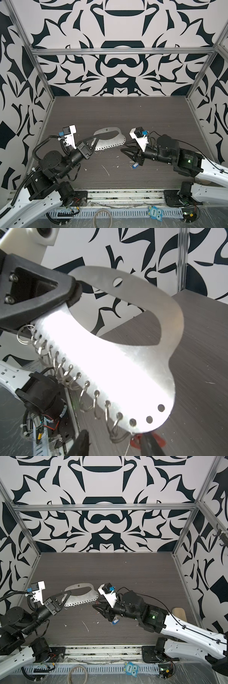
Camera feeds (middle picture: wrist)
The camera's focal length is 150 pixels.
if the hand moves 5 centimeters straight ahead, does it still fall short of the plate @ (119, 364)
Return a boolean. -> False
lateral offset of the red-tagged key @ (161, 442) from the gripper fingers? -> Right: 2.5 centimeters
